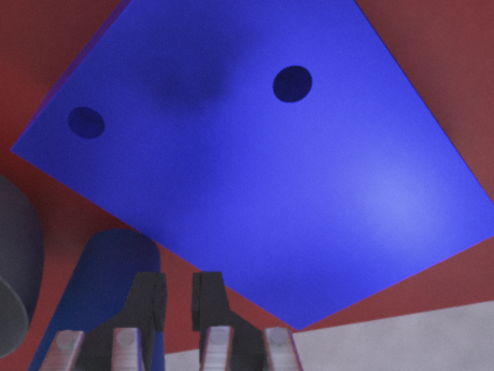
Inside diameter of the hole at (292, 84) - 15 mm
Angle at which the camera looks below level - 51 deg
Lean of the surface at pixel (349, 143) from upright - 90 deg
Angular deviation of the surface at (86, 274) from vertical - 7 deg
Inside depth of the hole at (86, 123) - 13 mm
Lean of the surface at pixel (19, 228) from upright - 10 deg
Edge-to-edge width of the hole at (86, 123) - 14 mm
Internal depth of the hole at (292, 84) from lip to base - 21 mm
